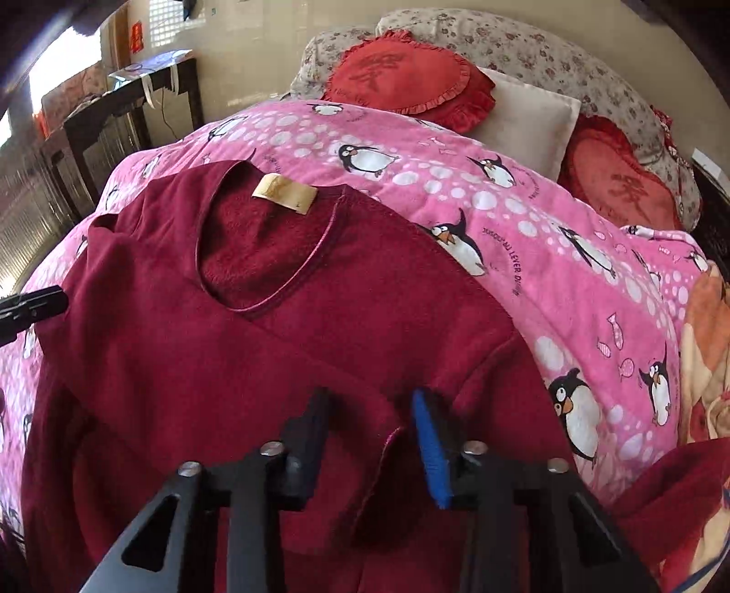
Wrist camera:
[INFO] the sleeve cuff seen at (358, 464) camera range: 0.101 meters.
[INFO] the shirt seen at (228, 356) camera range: 0.128 meters.
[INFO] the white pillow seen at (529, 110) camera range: 0.392 meters.
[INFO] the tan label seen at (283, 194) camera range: 0.160 meters.
